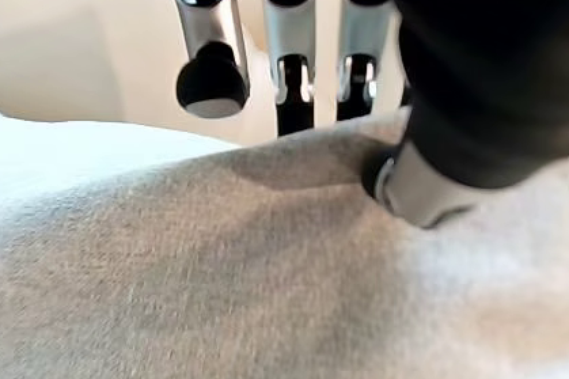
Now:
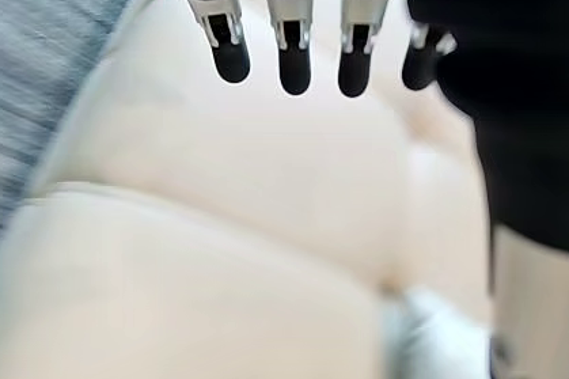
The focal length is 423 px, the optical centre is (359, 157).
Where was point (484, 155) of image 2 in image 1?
on the gripper
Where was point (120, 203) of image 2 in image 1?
out of view
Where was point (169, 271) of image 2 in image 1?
out of view
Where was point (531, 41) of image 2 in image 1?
on the gripper
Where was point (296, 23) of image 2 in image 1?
on the gripper
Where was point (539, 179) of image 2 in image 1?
on the gripper
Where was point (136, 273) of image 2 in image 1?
out of view
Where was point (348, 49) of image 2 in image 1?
on the gripper
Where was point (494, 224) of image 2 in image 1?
on the gripper
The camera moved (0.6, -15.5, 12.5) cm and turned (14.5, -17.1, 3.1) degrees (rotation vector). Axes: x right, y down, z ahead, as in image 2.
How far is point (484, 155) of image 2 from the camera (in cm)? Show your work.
Same point in image 1: it moves with the camera, so can't triangulate
Estimated depth ≈ 7.0 cm
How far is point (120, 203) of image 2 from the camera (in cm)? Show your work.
Same point in image 1: out of view, so can't triangulate
Estimated depth ≈ 28.6 cm
